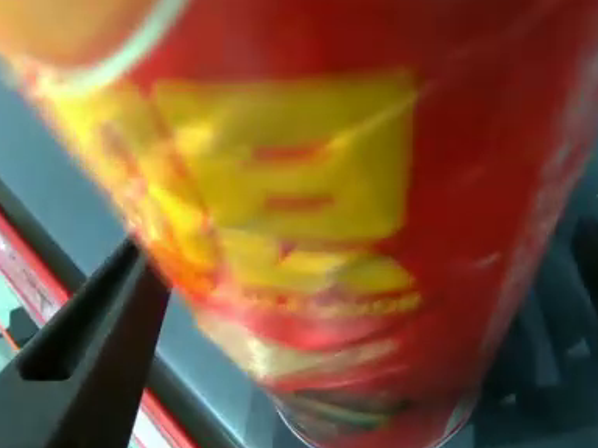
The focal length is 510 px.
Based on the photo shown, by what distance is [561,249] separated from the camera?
0.178 metres

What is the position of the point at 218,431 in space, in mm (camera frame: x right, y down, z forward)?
(-27, 71, 173)

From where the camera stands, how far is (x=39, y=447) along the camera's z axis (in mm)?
67

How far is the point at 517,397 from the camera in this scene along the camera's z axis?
6.13 inches

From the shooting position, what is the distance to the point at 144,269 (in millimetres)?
100

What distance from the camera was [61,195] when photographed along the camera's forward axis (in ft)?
0.810

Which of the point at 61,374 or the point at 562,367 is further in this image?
the point at 562,367

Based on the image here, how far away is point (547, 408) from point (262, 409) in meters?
0.093

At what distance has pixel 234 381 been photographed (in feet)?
0.589

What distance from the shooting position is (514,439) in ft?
0.492

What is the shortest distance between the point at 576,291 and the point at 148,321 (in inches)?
5.61

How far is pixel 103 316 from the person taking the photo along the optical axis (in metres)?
0.091

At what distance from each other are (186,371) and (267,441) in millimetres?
40

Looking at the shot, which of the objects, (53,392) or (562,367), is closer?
(53,392)

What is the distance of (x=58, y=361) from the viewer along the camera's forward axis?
8.3cm

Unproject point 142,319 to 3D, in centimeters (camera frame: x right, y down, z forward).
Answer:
(-2.9, 1.8, 9.9)

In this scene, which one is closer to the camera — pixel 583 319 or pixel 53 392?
pixel 53 392

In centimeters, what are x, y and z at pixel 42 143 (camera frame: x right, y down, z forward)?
(-12.8, -4.0, 27.0)

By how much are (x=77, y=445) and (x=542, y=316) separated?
147 millimetres

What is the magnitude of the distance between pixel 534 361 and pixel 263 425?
92 mm

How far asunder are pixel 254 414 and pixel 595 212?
0.153 meters
